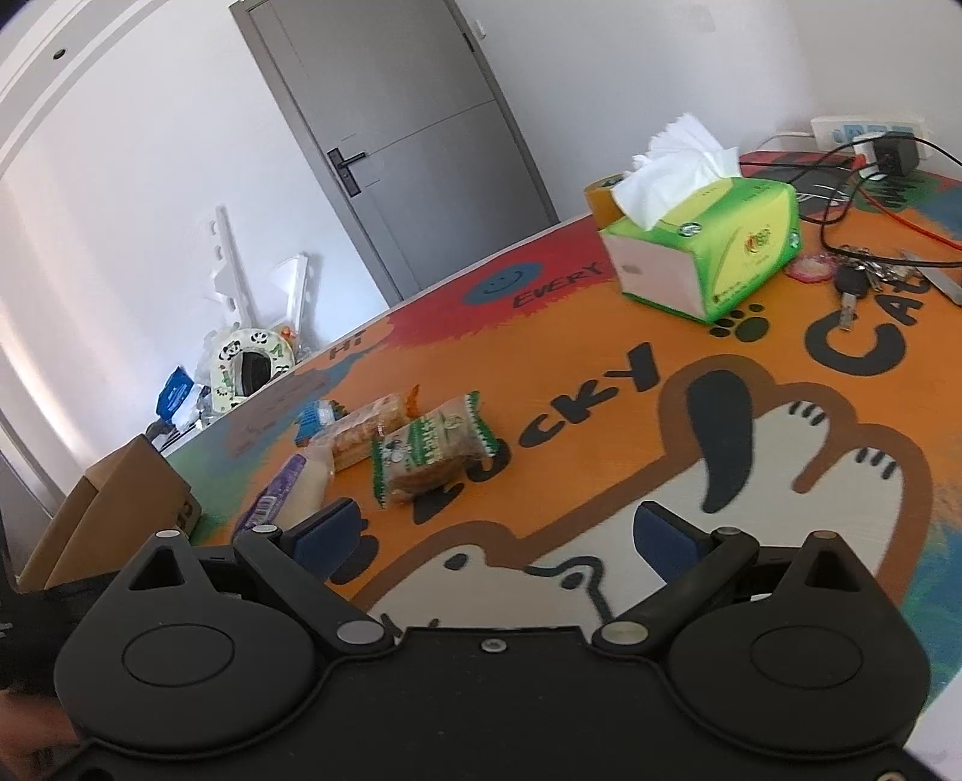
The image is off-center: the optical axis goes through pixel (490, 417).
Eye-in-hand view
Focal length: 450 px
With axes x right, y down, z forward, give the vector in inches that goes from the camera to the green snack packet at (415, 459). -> [-1.8, 1.4, 10.1]
